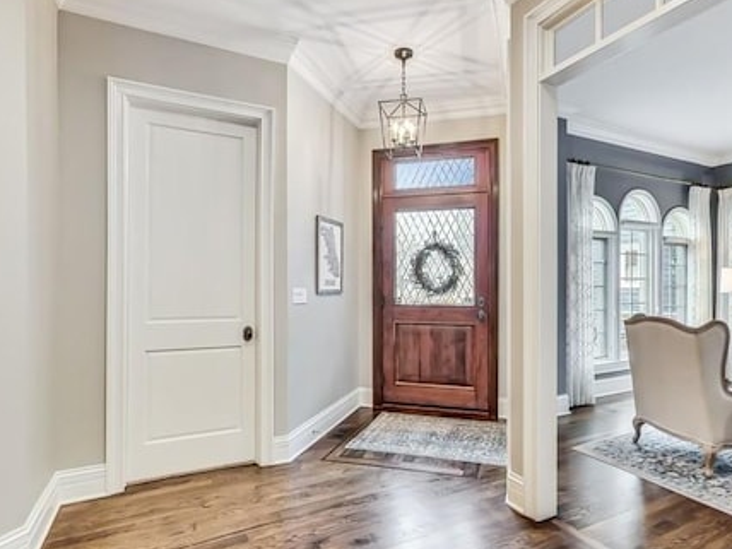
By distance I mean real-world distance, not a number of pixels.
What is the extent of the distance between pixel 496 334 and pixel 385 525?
2337 mm

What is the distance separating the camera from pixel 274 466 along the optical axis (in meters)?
3.34

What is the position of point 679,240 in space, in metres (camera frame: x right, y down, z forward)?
(3.93, -0.43, 6.03)

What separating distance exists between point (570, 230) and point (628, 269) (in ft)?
4.61

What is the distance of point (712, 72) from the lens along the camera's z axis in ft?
12.4

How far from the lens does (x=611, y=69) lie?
380cm

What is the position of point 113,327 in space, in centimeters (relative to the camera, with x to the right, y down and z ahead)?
(-144, 31, 298)

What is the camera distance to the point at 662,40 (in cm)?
330

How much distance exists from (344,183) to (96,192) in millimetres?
2166

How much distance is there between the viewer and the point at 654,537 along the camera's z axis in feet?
7.55

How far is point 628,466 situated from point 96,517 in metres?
3.21

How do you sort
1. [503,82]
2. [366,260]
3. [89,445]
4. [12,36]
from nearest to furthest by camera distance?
1. [12,36]
2. [89,445]
3. [503,82]
4. [366,260]

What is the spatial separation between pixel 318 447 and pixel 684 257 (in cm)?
521

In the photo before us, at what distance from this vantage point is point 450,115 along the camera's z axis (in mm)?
4585

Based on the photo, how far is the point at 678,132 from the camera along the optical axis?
5286mm

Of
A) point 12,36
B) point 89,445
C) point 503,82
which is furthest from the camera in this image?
point 503,82

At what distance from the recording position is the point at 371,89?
430 centimetres

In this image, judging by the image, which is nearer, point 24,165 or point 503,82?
point 24,165

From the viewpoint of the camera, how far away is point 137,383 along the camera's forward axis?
10.1 ft

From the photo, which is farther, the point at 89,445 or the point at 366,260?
the point at 366,260

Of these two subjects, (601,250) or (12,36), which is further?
(601,250)

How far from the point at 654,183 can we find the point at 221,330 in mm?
5182

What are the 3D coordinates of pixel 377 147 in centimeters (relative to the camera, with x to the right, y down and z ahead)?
(12, -121, 485)
